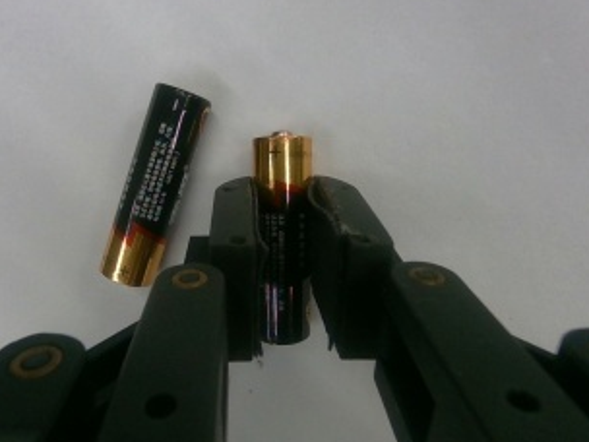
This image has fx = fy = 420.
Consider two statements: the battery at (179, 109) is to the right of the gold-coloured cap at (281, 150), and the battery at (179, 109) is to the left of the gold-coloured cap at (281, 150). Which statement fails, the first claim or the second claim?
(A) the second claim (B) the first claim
B

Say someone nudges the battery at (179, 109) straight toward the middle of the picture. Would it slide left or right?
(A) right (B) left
A

